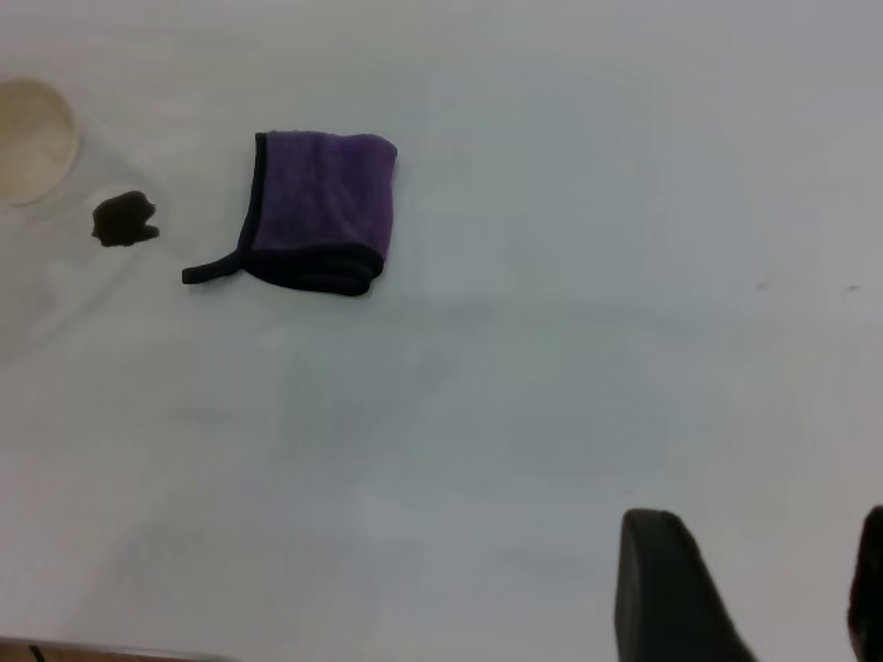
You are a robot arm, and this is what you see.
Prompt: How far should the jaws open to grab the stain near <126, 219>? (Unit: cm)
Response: about 4.3 cm

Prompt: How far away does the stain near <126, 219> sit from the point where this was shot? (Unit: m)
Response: about 0.587 m

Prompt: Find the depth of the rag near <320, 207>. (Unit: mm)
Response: about 560 mm

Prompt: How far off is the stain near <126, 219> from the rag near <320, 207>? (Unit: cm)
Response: about 14.1 cm

